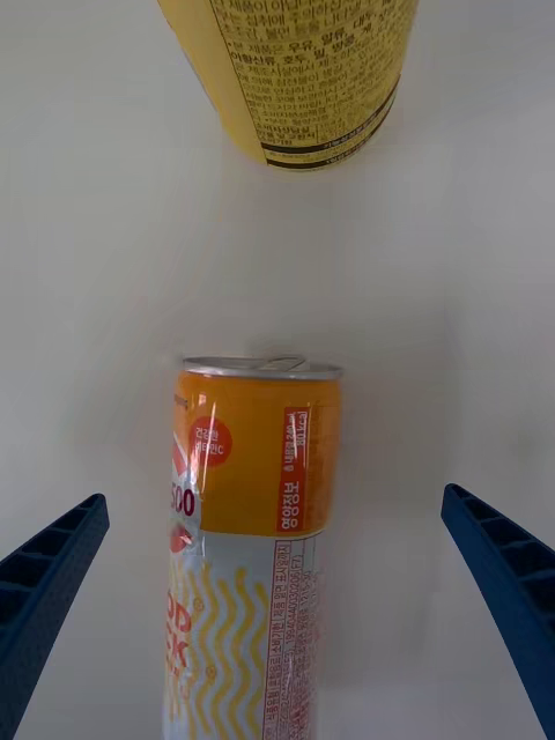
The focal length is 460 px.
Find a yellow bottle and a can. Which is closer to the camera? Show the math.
Yellow bottle: pixel (298, 69), depth ≈ 9.7 cm
Can: pixel (258, 544), depth ≈ 12.4 cm
Comparison: 9.7 < 12.4
Answer: yellow bottle
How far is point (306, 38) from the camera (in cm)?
8.7
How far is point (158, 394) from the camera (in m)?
0.176
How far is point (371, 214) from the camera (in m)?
0.162
